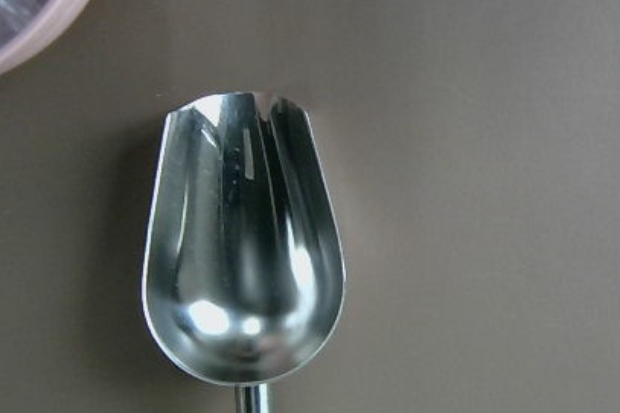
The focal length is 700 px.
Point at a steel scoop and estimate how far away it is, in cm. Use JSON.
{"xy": [246, 268], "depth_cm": 36.9}
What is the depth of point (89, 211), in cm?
37.4
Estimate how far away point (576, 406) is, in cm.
41.1
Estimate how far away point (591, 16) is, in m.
0.384
